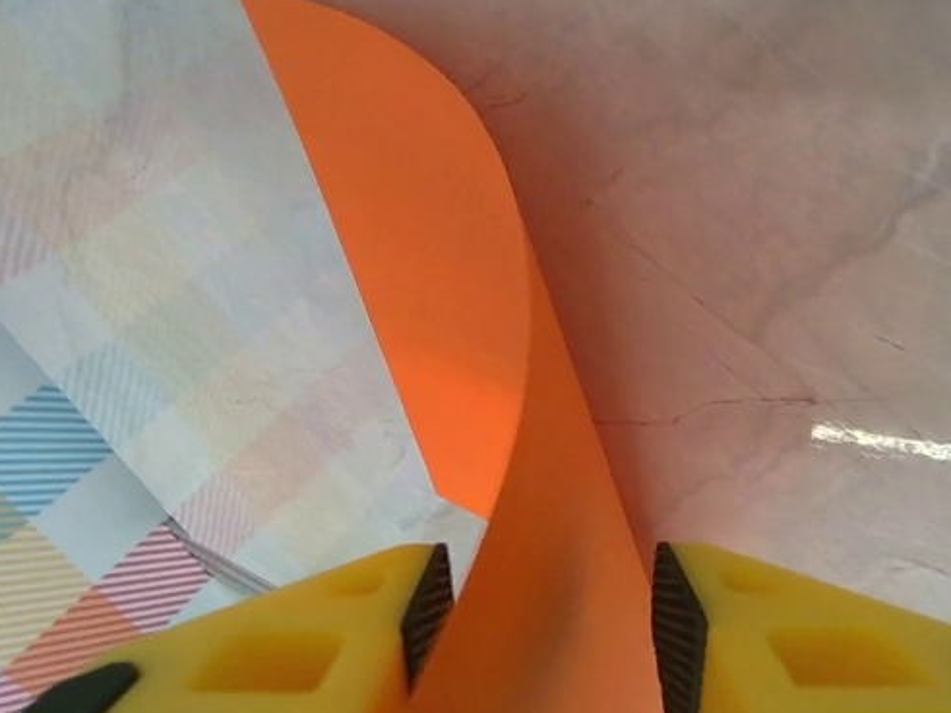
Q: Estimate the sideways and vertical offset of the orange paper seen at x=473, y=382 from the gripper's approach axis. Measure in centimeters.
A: 2.1 cm to the left and 4.6 cm down
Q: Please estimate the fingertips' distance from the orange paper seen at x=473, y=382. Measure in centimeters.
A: 12.6 cm
